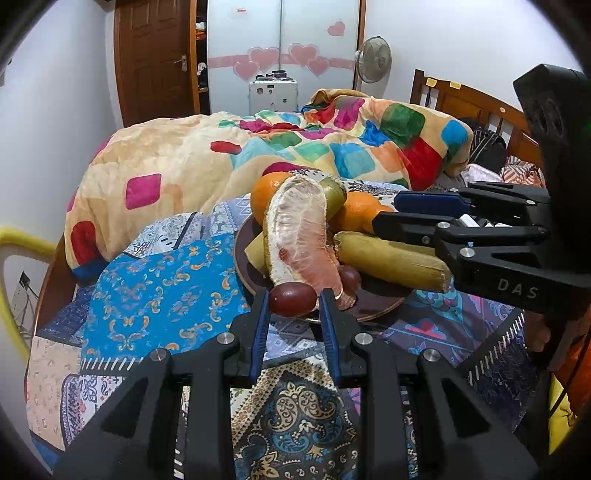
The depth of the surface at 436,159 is 52.6 centimeters.
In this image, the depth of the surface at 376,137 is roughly 64.3 centimeters.
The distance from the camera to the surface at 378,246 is 18.4 centimeters.
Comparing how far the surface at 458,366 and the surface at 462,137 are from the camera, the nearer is the surface at 458,366.
